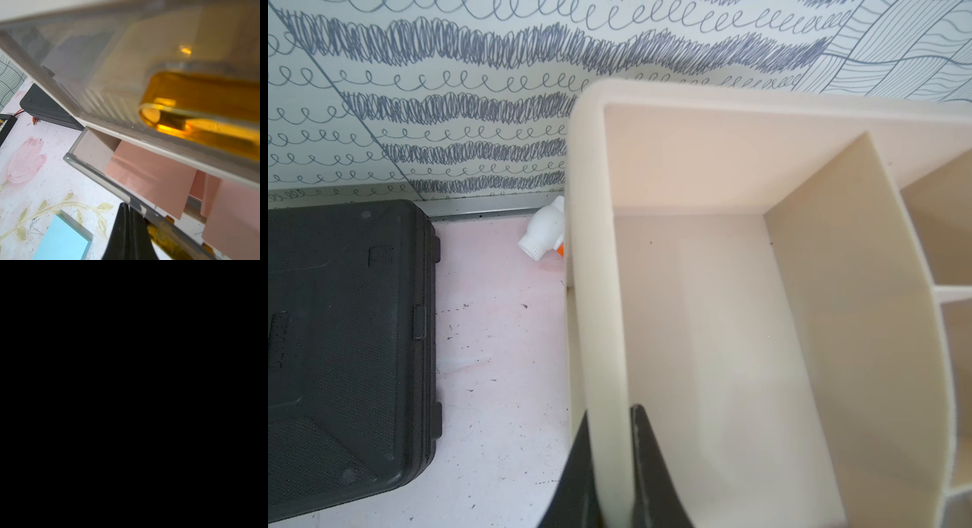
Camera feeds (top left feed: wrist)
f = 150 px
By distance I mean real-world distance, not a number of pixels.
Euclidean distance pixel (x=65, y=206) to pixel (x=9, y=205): 14.0 centimeters
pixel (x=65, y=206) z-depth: 25.8 centimeters
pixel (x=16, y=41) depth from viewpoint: 5.6 centimeters
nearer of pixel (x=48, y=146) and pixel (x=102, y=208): Pixel (x=102, y=208)
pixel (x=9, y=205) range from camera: 29.5 centimeters
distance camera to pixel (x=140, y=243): 6.6 centimeters
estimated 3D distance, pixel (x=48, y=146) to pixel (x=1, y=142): 17.3 centimeters
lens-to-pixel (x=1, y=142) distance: 39.2 centimeters
